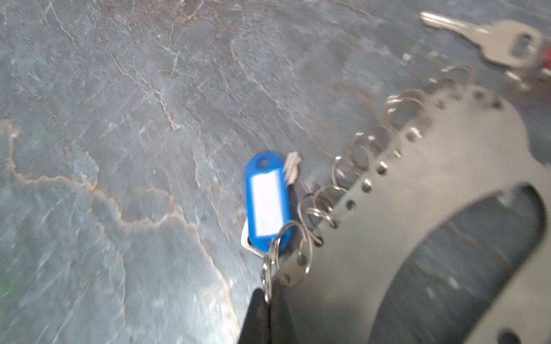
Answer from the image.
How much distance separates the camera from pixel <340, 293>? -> About 0.109 metres.
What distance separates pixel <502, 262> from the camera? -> About 0.106 metres.
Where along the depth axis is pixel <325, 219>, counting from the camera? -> About 0.115 metres.
